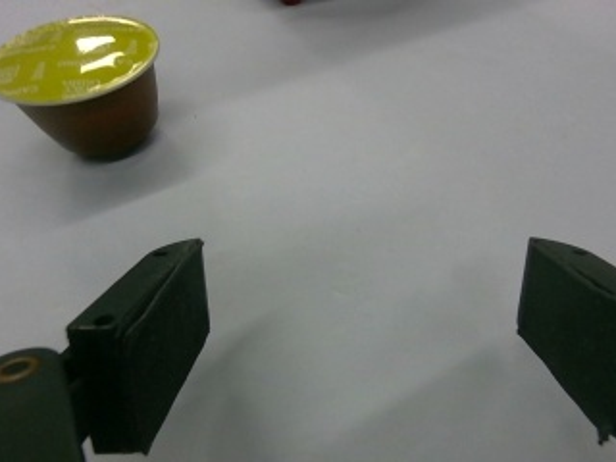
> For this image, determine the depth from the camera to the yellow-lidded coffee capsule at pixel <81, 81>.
13.0 cm
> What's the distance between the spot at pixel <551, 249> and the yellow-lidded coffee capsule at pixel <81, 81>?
13.6 cm
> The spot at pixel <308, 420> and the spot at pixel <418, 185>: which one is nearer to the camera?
the spot at pixel <308, 420>
